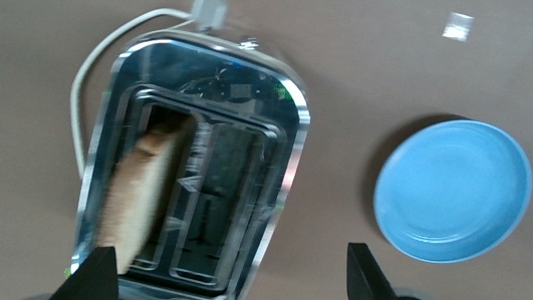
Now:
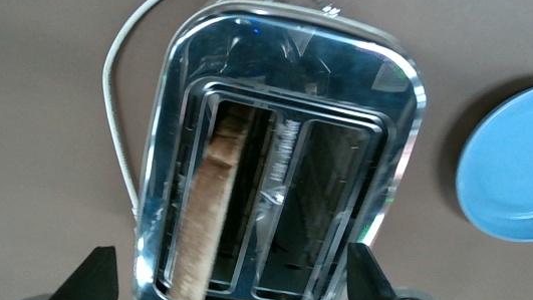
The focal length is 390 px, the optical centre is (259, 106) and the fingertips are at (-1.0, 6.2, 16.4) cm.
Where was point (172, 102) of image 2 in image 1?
[113, 103]
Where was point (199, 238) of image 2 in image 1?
[121, 205]
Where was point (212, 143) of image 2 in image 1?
[143, 138]
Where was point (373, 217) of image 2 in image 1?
[270, 208]
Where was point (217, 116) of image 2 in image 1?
[150, 118]
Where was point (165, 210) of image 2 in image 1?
[101, 188]
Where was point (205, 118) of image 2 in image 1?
[139, 117]
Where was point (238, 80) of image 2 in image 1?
[166, 89]
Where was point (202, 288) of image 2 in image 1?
[126, 253]
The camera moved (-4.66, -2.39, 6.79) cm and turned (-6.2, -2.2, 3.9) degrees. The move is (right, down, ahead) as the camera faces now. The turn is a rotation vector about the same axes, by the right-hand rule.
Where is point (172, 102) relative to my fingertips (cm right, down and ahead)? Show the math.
Match in image 1: (113, 103)
Lens distortion: small
Corrected for the turn = (113, 103) rotated by (6.2, 2.2, -3.9) degrees = (128, 70)
Parallax in x = 128 - 172 = -44 px
Pixels from centre = 128 - 259 = -131 px
Depth = (focal length · move right - pixels from centre · move ahead) / parallax = (390 · (-4.66) - (-131) · 6.79) / (-44) = (-1817.4 - (-889.49)) / (-44) = -927.91 / (-44) = 21.1 cm
Right of the camera = (x - centre x) · depth / focal length = (172 - 259) · 21.1 / 390 = -4.7 cm
Down from the camera = (y - centre y) · depth / focal length = (102 - 106) · 21.1 / 390 = -0.2 cm
Offset = (right, down, depth) - fingertips = (-4.7, -0.2, 21.1) - (-1.0, 6.2, 16.4) = (-3.7, -6.4, 4.7) cm
Between the fingers? no
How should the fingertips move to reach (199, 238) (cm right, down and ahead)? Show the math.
Match in image 1: (121, 205)
Lens distortion: small
Corrected for the turn = (121, 205) rotated by (6.2, 2.2, -3.9) degrees = (146, 168)
Parallax in y = 168 - 238 = -70 px
Pixels from centre = 168 - 106 = 62 px
Depth = (focal length · move down - pixels from centre · move ahead) / parallax = (390 · (-2.39) - 62 · 6.79) / (-70) = (-932.1 - 420.98) / (-70) = -1353.08 / (-70) = 19.3 cm
Right of the camera = (x - centre x) · depth / focal length = (199 - 259) · 19.3 / 390 = -3.0 cm
Down from the camera = (y - centre y) · depth / focal length = (238 - 106) · 19.3 / 390 = 6.5 cm
Offset = (right, down, depth) - fingertips = (-3.0, 6.5, 19.3) - (-1.0, 6.2, 16.4) = (-2.0, 0.3, 2.9) cm
Between the fingers? no
